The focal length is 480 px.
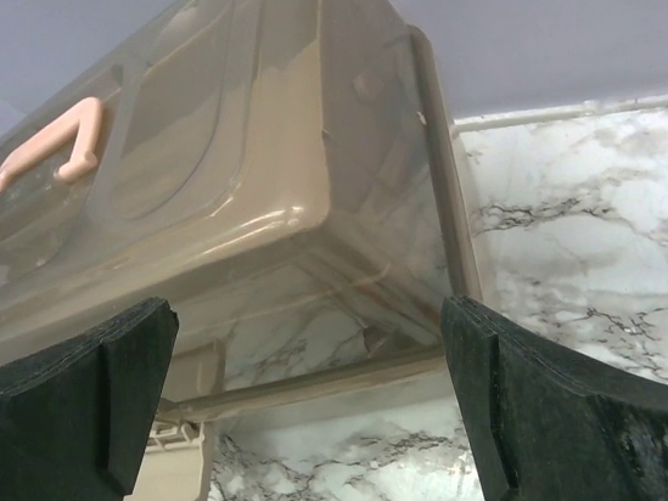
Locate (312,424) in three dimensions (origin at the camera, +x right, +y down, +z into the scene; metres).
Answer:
(-0.016, 0.126, 0.346)

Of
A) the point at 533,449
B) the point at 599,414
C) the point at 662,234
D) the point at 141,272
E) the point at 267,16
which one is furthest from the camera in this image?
the point at 662,234

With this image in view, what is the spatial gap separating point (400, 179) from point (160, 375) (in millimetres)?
117

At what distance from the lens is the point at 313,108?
0.16 meters

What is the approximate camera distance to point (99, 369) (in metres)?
0.10

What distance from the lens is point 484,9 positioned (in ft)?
0.95

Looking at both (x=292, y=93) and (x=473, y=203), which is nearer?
(x=292, y=93)

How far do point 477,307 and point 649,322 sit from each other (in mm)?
189

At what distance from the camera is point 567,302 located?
0.942 ft

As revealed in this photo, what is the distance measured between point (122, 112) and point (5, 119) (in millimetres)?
474

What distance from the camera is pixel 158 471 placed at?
0.930 ft

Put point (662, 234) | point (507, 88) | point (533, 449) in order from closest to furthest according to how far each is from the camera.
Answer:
point (533, 449), point (662, 234), point (507, 88)

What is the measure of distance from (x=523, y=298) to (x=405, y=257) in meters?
0.16

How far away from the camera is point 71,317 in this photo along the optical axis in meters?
0.18

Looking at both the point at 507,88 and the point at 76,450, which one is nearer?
the point at 76,450

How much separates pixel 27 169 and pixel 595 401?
1.027 feet

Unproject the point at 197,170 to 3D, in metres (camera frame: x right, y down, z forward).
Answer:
(-0.049, -0.028, 0.169)

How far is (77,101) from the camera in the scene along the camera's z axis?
27.7 cm

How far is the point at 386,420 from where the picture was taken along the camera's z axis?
0.32 m

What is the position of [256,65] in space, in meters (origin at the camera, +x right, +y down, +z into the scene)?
(-0.030, -0.071, 0.180)

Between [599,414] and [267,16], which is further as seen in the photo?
[267,16]

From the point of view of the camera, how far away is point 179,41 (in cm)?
22.9

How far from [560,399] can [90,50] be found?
498 millimetres
